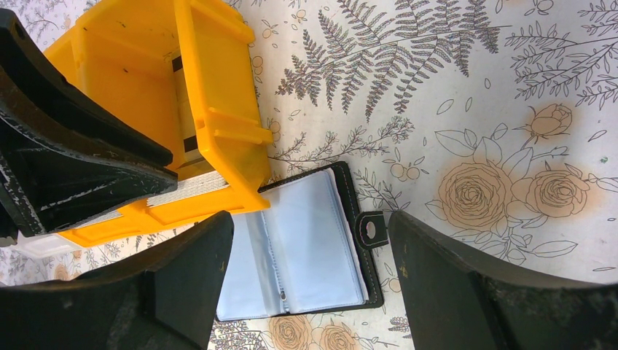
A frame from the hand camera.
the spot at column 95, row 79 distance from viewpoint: 9.8 inches
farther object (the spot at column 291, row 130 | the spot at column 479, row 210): The spot at column 291, row 130
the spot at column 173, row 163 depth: 11.5 inches
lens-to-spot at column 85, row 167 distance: 7.1 inches
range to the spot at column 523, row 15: 7.0 inches
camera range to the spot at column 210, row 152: 7.5 inches
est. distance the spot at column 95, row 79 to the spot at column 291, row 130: 6.4 inches
